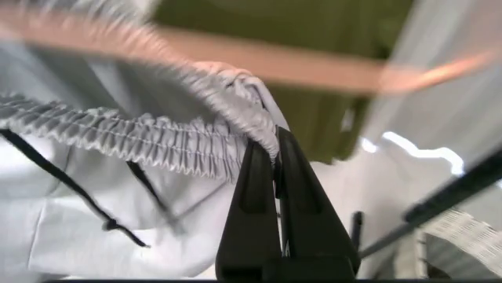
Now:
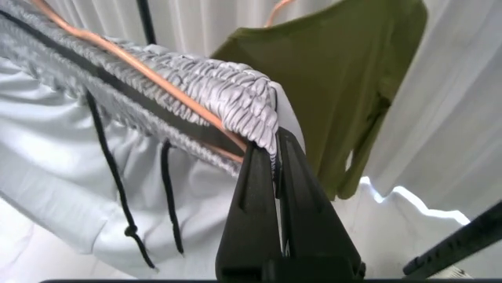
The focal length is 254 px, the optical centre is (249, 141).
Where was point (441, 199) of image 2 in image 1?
[430, 139]
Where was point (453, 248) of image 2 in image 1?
[456, 193]
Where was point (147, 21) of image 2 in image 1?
out of view
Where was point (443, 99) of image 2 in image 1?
[432, 35]
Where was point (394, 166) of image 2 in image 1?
[384, 113]
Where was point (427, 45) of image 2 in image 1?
out of view
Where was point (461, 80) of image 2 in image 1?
[452, 11]
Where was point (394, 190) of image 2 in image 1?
[385, 136]
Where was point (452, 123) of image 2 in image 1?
[442, 60]
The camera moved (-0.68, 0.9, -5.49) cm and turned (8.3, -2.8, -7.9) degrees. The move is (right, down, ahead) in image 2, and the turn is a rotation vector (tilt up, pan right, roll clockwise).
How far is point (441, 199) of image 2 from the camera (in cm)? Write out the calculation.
Match in image 1: (430, 139)
Lens distortion: small
With the camera's turn undone = (430, 139) rotated by (-8.3, 2.8, 7.9) degrees = (449, 204)
Parallax in x = 449 − 441 = 8 px, too small to triangulate
Depth by eye ≈ 115.9 cm
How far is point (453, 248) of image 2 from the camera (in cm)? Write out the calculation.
Match in image 1: (456, 193)
Lens distortion: too large to triangulate
Depth by eye ≈ 46.3 cm
